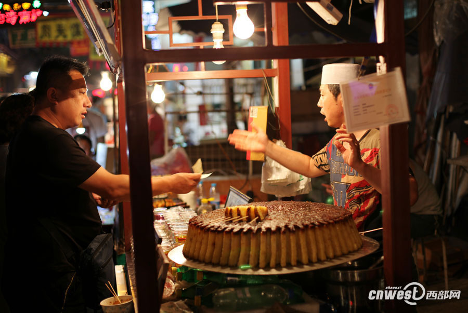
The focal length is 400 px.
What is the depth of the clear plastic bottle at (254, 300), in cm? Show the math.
Endpoints: (212, 301), (288, 294)
Real size ≈ 34.4 cm
Size in the image = √((288 - 212)² + (301 - 294)²) = 76 px
Distance from the camera = focal length × real size / size in the image = 400 × 34.4 / 76 = 181.1 cm
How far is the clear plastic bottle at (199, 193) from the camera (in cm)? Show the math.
Endpoints: (202, 180), (197, 207)
Real size ≈ 37.8 cm
Size in the image = √((202 - 197)² + (207 - 180)²) = 27 px
Distance from the camera = focal length × real size / size in the image = 400 × 37.8 / 27 = 560.0 cm
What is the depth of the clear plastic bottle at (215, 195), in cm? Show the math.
Endpoints: (211, 183), (218, 208)
Real size ≈ 36.4 cm
Size in the image = √((218 - 211)² + (208 - 183)²) = 26 px
Distance from the camera = focal length × real size / size in the image = 400 × 36.4 / 26 = 560.0 cm
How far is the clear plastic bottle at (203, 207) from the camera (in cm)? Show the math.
Endpoints: (203, 198), (203, 213)
Real size ≈ 18.7 cm
Size in the image = 213 - 198 = 15 px
Distance from the camera = focal length × real size / size in the image = 400 × 18.7 / 15 = 498.7 cm
